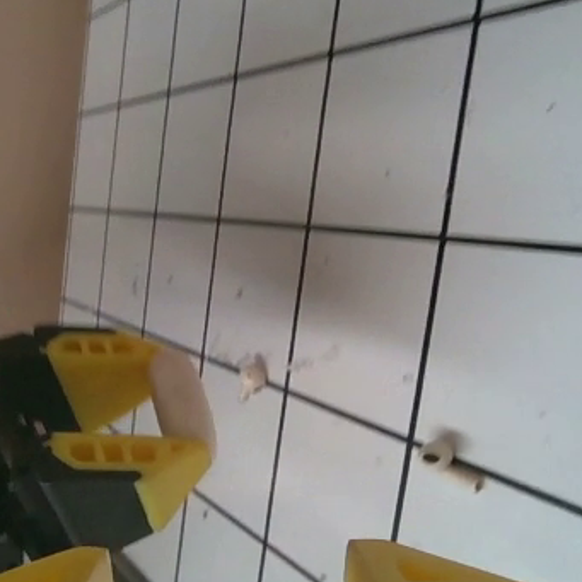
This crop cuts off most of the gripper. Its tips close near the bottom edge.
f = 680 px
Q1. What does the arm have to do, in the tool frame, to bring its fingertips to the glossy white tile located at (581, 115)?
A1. 14.4 cm right, then 3.0 cm up, then 20.7 cm forward

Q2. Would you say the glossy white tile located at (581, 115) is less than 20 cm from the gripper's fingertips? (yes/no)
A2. no

